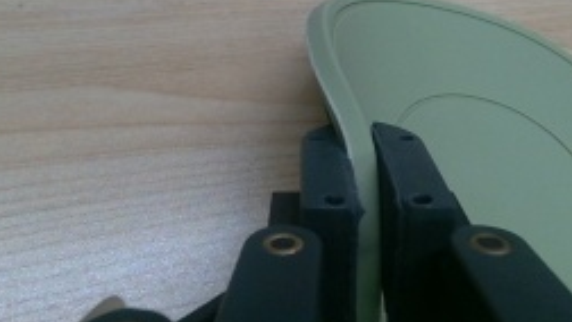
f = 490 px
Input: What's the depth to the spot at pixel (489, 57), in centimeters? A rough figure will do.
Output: Estimated at 17 cm.
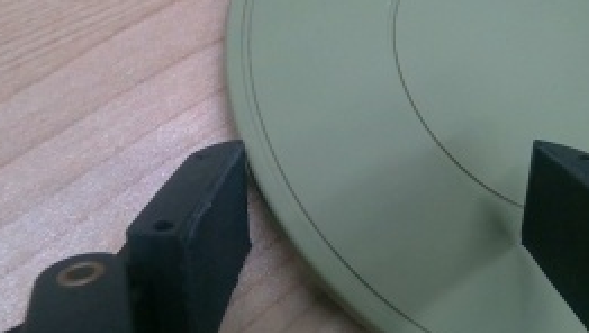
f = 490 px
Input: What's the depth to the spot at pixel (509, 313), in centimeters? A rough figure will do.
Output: Estimated at 9 cm.
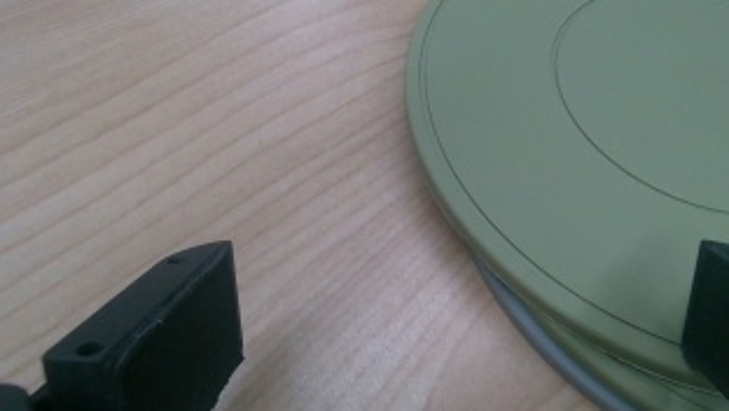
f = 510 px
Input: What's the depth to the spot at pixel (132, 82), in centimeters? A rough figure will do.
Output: Estimated at 16 cm.
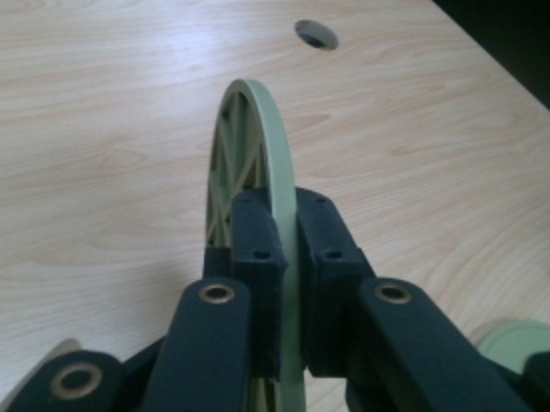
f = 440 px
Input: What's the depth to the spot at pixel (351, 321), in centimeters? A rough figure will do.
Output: Estimated at 8 cm.
